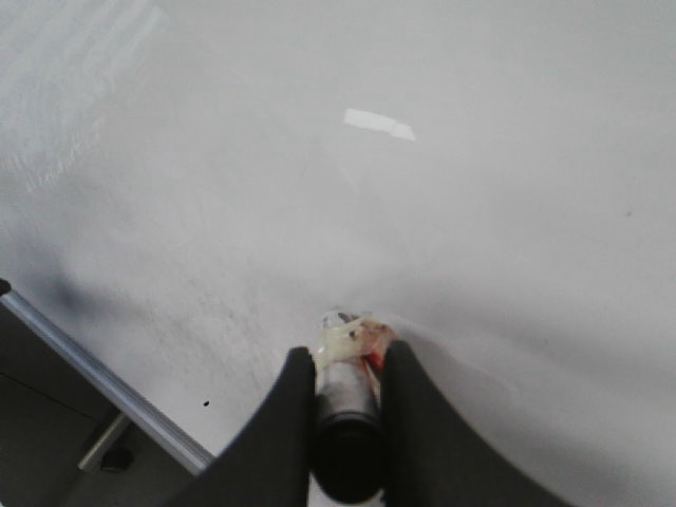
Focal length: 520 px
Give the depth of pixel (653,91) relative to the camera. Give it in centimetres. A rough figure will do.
14 centimeters

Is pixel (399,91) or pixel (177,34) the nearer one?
pixel (399,91)

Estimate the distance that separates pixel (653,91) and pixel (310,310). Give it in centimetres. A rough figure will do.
16 centimeters

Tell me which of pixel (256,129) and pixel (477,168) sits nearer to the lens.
pixel (477,168)

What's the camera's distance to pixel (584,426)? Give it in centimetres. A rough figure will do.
17 centimeters

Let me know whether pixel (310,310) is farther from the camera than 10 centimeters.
yes

